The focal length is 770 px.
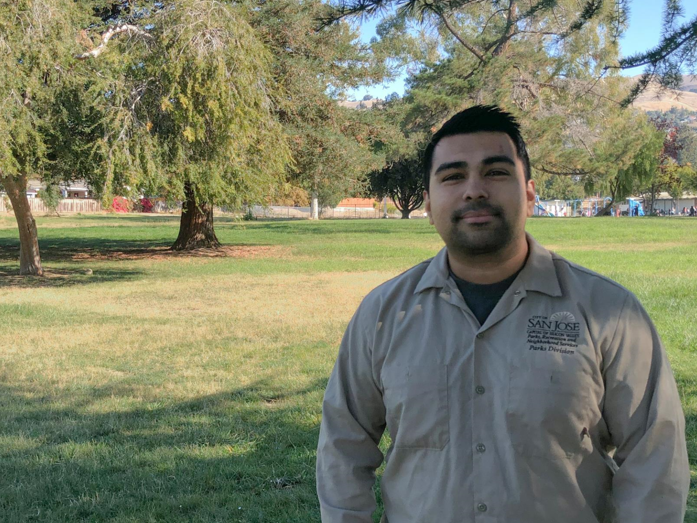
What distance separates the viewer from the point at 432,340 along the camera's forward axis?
203cm

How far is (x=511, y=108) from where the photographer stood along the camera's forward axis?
1672cm

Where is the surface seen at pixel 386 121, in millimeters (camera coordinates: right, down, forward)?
(1375, -5076, 28214)

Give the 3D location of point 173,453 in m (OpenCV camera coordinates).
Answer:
(-1.24, 1.36, 5.44)

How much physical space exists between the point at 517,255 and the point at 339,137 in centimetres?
2229

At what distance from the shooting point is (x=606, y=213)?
76.4 meters

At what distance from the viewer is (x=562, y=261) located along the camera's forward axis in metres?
2.10

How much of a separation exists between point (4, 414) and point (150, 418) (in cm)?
131

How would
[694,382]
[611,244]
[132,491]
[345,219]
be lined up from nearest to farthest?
[132,491] → [694,382] → [611,244] → [345,219]

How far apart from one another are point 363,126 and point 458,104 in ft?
13.1

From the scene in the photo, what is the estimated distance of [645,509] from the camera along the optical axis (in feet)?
6.03

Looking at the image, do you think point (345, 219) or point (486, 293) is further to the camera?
point (345, 219)

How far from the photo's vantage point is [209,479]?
16.2 feet

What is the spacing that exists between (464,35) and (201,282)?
1049 cm

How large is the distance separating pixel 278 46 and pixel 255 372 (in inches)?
626

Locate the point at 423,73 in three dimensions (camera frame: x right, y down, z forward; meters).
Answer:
(2.57, -6.46, 26.73)

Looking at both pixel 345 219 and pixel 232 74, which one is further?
pixel 345 219

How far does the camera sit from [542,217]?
6015 centimetres

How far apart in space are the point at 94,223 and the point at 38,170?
37.2 meters

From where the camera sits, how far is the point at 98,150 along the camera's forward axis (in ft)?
46.3

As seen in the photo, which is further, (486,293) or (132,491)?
(132,491)

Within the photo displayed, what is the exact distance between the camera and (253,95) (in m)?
14.7

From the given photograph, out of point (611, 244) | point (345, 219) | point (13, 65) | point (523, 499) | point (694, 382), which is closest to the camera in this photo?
point (523, 499)
